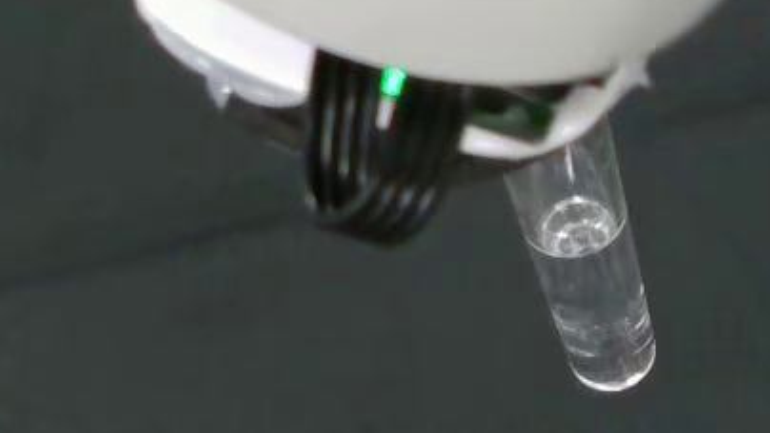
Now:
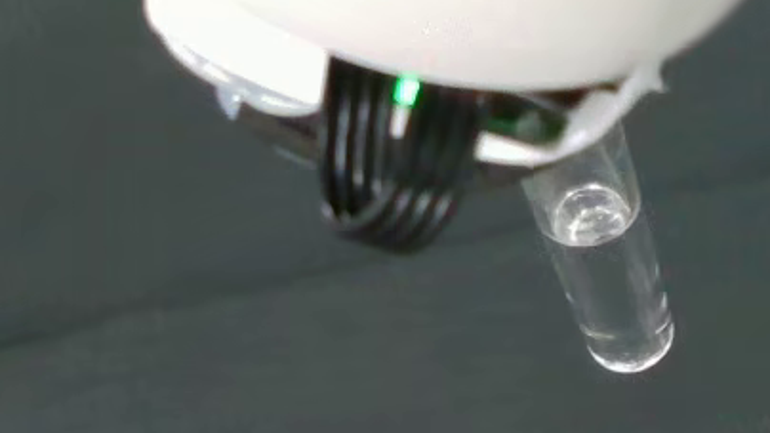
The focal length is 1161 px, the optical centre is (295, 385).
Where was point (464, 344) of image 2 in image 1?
[264, 347]
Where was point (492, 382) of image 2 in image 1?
[294, 392]
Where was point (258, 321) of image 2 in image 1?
[33, 326]
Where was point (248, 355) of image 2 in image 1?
[19, 367]
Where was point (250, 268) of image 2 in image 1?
[28, 262]
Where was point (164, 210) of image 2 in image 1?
out of view
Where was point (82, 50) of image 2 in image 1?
out of view
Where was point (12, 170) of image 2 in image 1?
out of view
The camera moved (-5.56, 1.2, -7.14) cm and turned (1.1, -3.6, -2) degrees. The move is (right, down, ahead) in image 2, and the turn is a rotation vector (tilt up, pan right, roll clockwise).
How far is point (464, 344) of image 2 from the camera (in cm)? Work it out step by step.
Match in image 1: (264, 347)
Lens distortion: small
Without the rotation = (264, 347) rotated by (-1.1, 3.6, 2) degrees = (338, 370)
Shift in x = 338 - 464 = -126 px
Pixels from centre = 338 - 295 = 43 px
Depth = (focal length * move right - pixels from centre * move ahead) / shift = (1161 * (-5.56) - 43 * (-7.14)) / (-126) = (-6455.16 - (-307.02)) / (-126) = -6148.14 / (-126) = 48.8 cm
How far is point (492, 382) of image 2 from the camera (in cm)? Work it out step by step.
Match in image 1: (294, 392)
Lens distortion: small
Without the rotation = (294, 392) rotated by (-1.1, 3.6, 2) degrees = (366, 416)
Shift in x = 366 - 492 = -126 px
Pixels from centre = 366 - 295 = 71 px
Depth = (focal length * move right - pixels from centre * move ahead) / shift = (1161 * (-5.56) - 71 * (-7.14)) / (-126) = (-6455.16 - (-506.94)) / (-126) = -5948.22 / (-126) = 47.2 cm
